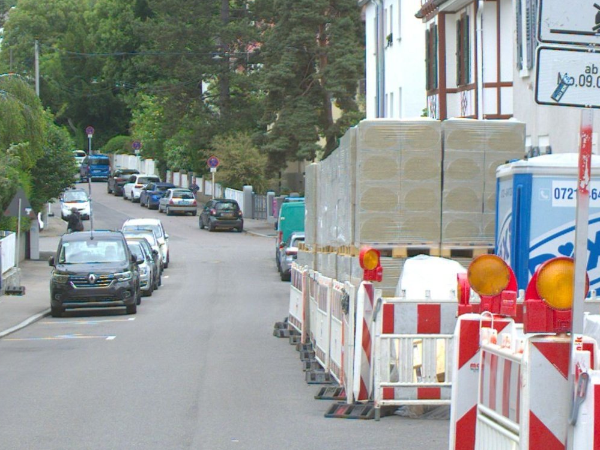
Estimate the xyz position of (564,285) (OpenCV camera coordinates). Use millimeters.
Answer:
(2323, 524, 18168)

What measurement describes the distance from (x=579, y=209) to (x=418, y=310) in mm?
1813

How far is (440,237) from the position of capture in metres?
20.5

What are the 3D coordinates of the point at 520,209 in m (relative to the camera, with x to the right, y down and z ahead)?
(1.98, -0.14, 18.60)

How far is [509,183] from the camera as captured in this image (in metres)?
20.5

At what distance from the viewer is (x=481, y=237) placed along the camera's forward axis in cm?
2043

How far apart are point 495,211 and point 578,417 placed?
12730 mm

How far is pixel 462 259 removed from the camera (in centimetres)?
2047

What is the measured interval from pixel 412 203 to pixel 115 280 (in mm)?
22962

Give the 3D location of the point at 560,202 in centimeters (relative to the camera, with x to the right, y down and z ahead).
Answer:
(229, -20, 1818)

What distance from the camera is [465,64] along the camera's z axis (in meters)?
51.0

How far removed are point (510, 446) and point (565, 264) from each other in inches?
352

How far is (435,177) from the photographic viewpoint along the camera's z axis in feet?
67.1

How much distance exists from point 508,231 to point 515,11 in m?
27.1

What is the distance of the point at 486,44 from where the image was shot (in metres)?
47.8

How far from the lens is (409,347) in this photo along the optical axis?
67.1ft

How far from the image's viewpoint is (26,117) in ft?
221

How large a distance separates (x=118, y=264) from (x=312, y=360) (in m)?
16.6
